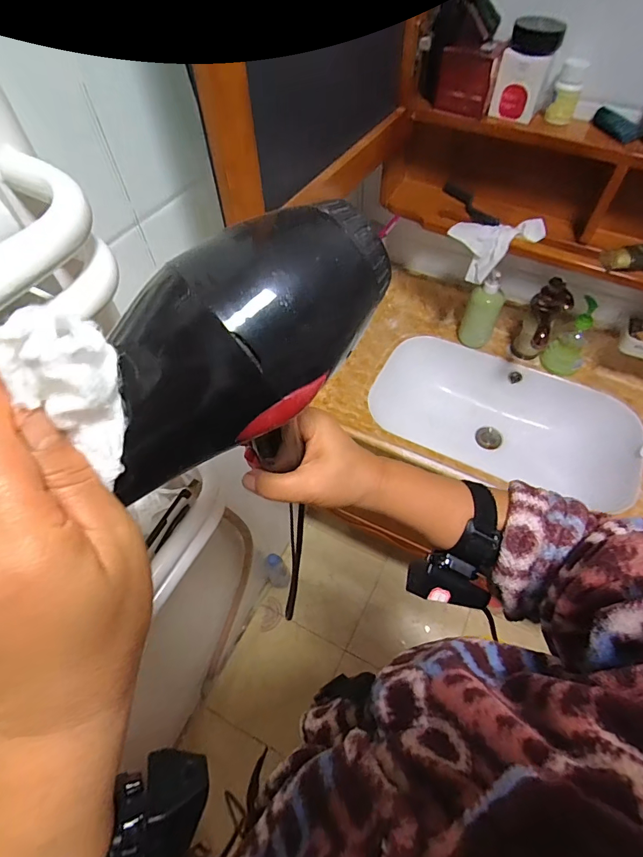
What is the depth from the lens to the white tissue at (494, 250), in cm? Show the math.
Opposite edges: (446, 233), (546, 233)
Physical span across the line of sight ≈ 18.9 cm
Apparent span = 546 - 446 = 100 px
Focal length ≈ 430 px
Distance = focal length * physical span / apparent span = 430 * 18.9 / 100 = 81.3 cm
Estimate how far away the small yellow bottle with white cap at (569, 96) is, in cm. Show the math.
Opposite edges: (577, 58), (555, 125)
Physical span across the line of sight ≈ 11.1 cm
Apparent span = sqrt((577 - 555)^2 + (125 - 58)^2) = 71 px
Distance = focal length * physical span / apparent span = 430 * 11.1 / 71 = 67.2 cm
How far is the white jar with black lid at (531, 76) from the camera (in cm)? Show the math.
Opposite edges: (545, 16), (504, 120)
Physical span across the line of sight ≈ 17.4 cm
Apparent span = sqrt((545 - 504)^2 + (120 - 16)^2) = 112 px
Distance = focal length * physical span / apparent span = 430 * 17.4 / 112 = 66.8 cm
